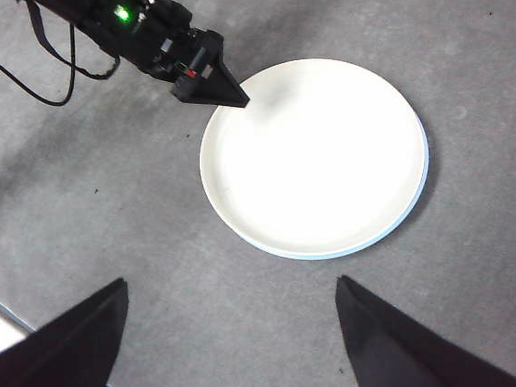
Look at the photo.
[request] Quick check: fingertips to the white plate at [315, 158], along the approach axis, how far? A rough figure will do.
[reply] 282 mm
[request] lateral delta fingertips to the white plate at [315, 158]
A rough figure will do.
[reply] 82 mm to the right
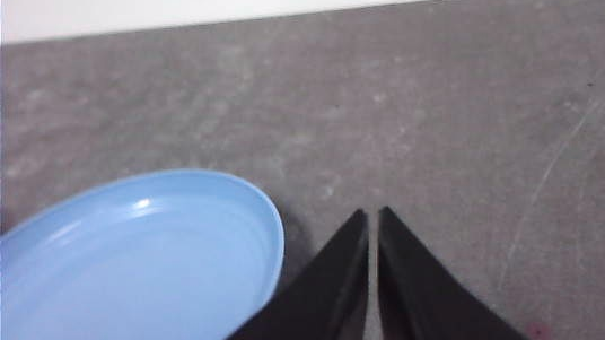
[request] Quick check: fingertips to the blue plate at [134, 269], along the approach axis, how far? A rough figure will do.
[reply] 150 mm
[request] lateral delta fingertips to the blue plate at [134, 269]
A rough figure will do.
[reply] 144 mm to the left
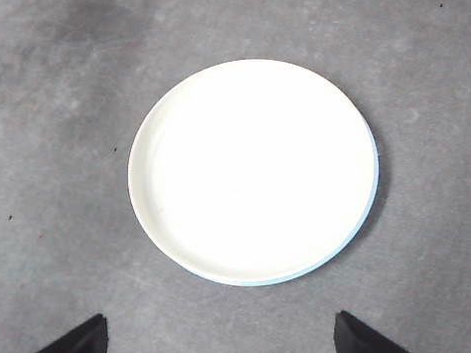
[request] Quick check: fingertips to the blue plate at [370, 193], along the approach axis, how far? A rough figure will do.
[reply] 225 mm
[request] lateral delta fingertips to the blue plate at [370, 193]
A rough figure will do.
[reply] 115 mm to the right
